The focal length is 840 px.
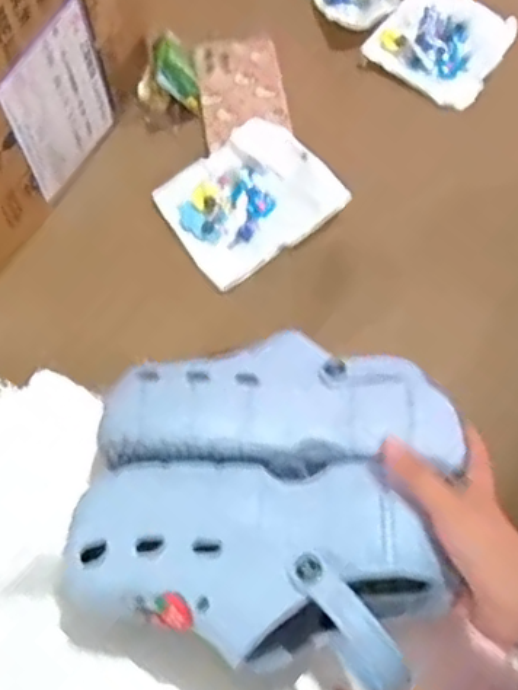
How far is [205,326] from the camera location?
70.0 cm

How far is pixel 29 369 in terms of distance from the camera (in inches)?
26.73

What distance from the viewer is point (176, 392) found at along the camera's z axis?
581 millimetres

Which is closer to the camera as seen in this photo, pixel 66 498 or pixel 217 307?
pixel 66 498

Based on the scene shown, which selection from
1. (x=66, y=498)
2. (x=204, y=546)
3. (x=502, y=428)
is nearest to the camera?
(x=204, y=546)

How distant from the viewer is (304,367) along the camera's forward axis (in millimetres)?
595

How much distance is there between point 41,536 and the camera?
2.007 ft

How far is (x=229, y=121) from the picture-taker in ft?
2.484

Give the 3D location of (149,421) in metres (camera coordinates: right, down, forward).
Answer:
(-0.074, 0.051, 0.573)

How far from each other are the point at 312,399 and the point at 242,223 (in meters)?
0.207

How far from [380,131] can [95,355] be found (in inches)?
12.43

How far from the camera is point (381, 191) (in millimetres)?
713

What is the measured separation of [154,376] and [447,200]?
299 mm

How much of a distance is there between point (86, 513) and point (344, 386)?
19.1 cm

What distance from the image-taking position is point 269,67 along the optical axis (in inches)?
30.76

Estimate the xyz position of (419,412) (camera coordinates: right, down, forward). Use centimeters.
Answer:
(11.0, 4.6, 58.2)

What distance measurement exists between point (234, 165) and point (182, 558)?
14.09 inches

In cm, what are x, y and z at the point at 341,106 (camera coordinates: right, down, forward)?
(7.5, -21.6, 75.0)

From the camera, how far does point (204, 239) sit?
2.374 ft

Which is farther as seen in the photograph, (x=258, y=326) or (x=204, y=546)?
(x=258, y=326)

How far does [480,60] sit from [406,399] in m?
0.368

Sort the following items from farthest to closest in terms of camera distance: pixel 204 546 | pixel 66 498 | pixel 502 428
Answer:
1. pixel 502 428
2. pixel 66 498
3. pixel 204 546

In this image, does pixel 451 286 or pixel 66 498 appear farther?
pixel 451 286
